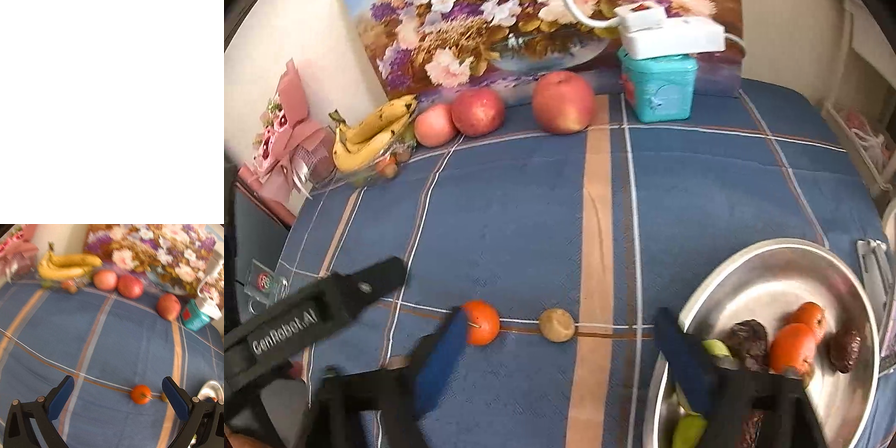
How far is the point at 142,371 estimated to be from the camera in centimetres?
19.3

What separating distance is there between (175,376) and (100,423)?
186 millimetres

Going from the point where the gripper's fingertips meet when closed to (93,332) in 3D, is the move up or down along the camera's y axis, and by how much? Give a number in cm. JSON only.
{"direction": "up", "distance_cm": 5.3}

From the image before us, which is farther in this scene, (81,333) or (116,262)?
(116,262)

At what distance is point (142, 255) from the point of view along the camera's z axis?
242mm

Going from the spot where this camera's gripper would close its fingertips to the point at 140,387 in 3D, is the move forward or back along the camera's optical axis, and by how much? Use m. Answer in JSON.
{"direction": "forward", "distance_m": 0.031}

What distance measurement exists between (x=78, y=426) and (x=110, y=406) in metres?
0.07

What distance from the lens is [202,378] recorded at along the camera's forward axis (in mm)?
202

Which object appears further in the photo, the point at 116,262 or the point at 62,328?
the point at 116,262

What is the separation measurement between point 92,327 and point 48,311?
129mm

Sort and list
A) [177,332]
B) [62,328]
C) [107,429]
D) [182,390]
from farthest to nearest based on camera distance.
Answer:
1. [177,332]
2. [62,328]
3. [107,429]
4. [182,390]

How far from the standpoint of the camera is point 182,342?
0.25m

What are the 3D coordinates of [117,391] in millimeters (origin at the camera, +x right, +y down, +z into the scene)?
(10, 97, 169)

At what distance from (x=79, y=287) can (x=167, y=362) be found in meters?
0.30

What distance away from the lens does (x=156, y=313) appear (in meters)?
0.29

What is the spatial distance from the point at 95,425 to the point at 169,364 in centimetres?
19.7

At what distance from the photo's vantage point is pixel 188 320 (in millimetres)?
276

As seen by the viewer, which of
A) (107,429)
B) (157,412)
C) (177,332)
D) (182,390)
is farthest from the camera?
(177,332)

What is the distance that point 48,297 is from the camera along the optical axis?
0.25 metres

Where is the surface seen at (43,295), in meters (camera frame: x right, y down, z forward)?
(-0.205, -0.125, 0.253)

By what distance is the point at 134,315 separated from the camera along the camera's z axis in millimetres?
261

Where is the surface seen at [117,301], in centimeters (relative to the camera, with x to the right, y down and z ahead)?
(1.5, -9.5, 27.8)

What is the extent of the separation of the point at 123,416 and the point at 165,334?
0.21 metres

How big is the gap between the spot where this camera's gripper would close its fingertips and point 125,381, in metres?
0.07

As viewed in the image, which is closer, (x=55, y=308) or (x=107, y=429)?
(x=107, y=429)

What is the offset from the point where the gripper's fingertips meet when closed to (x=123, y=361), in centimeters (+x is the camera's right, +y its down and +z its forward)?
(1.5, 0.3, 7.0)

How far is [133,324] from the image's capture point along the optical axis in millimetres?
244
